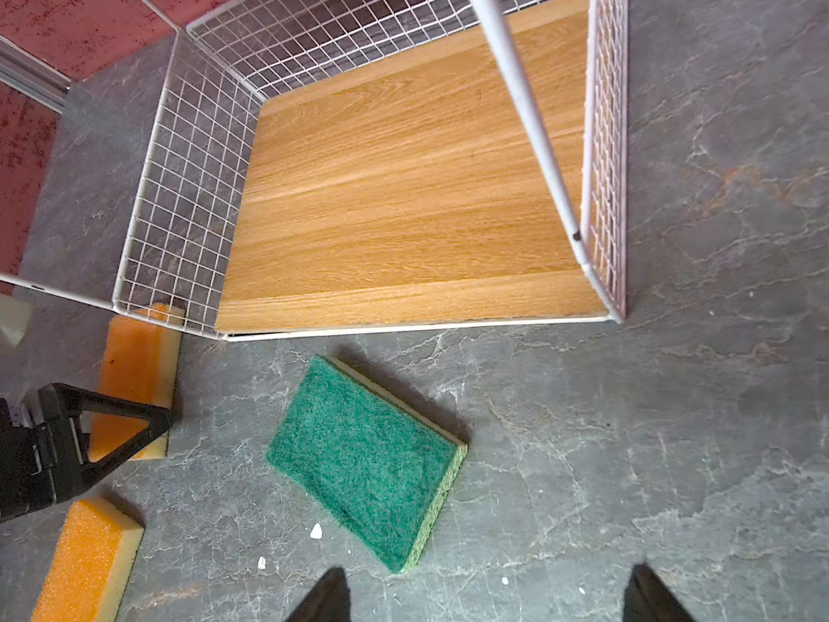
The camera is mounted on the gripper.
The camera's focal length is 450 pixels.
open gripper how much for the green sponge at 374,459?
About 0.071 meters

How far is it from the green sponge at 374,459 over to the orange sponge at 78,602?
About 0.278 meters

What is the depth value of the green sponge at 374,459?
About 0.251 meters

